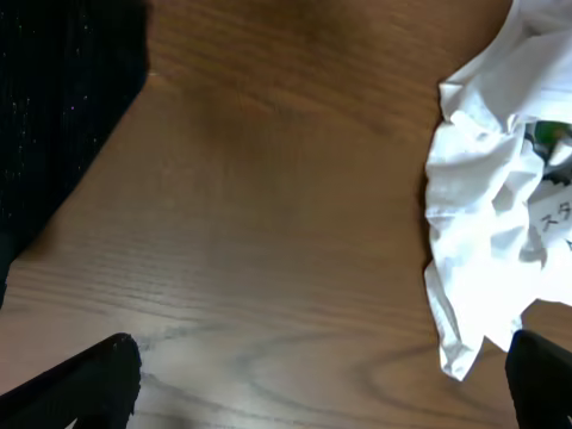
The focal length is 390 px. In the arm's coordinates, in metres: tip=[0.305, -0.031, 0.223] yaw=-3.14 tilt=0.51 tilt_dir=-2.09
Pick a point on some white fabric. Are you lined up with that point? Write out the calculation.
White fabric: at (498, 268)
Going straight down, the gripper lands at: (238, 251)
Offset right in the image: about 0.224 m
Offset up in the image: about -0.016 m
Image right, in the arm's axes = (cos(yaw), sin(yaw)) = (cos(-3.14), sin(-3.14)) = (-1.000, -0.002)
Image up, in the arm's axes = (-sin(yaw), cos(yaw)) = (0.002, -1.000)
Move = offset right * image right + offset up * image up = 0.224 * (-1.000, -0.002) + (-0.016) * (0.002, -1.000) = (-0.224, 0.016) m
Target = tip + move = (0.305, -0.031) + (-0.224, 0.016) = (0.081, -0.015) m
Distance to move = sqrt((-0.224)^2 + 0.016^2) = 0.225 m
Lined up (within 0.02 m)? 0.225 >= 0.02, so no
